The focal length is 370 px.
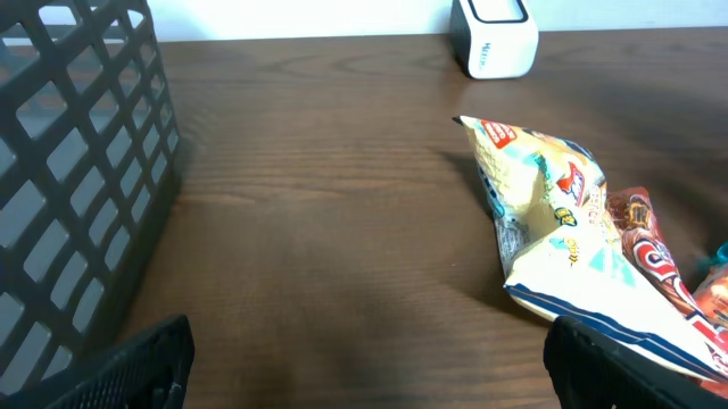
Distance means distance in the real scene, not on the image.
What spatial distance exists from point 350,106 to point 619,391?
38.7 cm

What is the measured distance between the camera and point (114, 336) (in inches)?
8.64

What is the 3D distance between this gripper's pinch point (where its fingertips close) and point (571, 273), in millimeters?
135

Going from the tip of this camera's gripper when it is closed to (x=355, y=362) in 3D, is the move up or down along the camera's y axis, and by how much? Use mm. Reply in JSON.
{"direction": "down", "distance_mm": 61}

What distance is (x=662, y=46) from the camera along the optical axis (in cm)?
57.0

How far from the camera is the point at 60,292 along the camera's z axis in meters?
0.169

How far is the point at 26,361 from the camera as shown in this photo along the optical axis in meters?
0.148

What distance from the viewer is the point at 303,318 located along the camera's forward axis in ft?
0.783

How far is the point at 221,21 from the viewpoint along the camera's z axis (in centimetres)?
52.7

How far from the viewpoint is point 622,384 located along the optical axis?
6.8cm

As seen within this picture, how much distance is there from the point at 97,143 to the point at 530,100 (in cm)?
43.0

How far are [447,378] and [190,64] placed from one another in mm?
481

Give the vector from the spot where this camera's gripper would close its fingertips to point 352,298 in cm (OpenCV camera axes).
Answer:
(-0.9, 2.9, 15.5)

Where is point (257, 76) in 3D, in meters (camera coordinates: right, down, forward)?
(-0.137, -0.161, 0.462)

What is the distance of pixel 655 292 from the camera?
0.645ft

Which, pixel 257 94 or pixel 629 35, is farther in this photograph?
pixel 629 35

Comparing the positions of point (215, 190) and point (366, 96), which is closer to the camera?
point (215, 190)

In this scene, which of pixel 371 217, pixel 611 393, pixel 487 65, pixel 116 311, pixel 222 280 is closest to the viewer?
pixel 611 393

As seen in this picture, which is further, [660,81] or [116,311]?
[660,81]

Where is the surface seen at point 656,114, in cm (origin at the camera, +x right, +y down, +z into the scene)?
(34.0, -10.7, 42.8)

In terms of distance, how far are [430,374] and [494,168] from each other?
0.483 feet

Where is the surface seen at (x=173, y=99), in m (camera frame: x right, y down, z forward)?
(-0.220, -0.120, 0.417)

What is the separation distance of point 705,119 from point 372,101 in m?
0.387

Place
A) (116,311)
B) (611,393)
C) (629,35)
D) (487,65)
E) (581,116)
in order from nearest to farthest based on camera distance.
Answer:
(611,393) < (116,311) < (581,116) < (487,65) < (629,35)

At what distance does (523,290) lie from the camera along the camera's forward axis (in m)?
0.179

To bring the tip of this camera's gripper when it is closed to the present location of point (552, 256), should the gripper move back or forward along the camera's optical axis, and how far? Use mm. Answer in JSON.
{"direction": "forward", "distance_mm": 90}

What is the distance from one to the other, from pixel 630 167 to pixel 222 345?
39.1cm
